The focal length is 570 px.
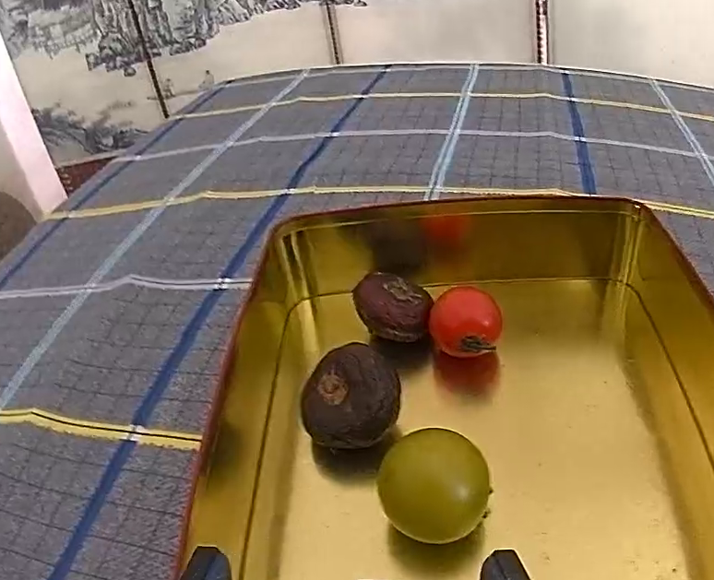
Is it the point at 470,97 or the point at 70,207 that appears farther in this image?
the point at 470,97

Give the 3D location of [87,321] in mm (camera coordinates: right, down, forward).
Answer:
(-161, 13, 314)

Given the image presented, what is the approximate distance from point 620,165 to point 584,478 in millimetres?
282

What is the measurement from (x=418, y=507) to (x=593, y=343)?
127mm

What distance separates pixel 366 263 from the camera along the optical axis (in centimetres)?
27.7

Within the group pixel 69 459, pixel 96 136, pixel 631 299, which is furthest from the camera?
pixel 96 136

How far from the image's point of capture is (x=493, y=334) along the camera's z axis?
0.230 metres

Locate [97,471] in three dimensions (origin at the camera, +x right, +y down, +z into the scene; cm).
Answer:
(-11.5, 7.6, 22.2)

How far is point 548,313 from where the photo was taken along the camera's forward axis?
261mm

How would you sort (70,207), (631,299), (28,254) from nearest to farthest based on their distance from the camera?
(631,299)
(28,254)
(70,207)

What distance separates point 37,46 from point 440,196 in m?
1.536

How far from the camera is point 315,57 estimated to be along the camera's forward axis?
1236 mm

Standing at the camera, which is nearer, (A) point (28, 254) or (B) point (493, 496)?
(B) point (493, 496)

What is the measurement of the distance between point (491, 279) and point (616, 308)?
0.213ft

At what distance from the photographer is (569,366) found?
0.761 feet

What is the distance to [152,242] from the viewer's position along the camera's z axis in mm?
379

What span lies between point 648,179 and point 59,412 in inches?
15.85

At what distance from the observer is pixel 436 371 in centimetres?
24.0

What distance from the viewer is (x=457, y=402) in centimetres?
22.4

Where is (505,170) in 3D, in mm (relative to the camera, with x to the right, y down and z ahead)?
(104, -88, 390)

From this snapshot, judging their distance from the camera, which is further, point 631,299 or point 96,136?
point 96,136

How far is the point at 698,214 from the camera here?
0.326 m

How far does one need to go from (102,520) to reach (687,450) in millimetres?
237
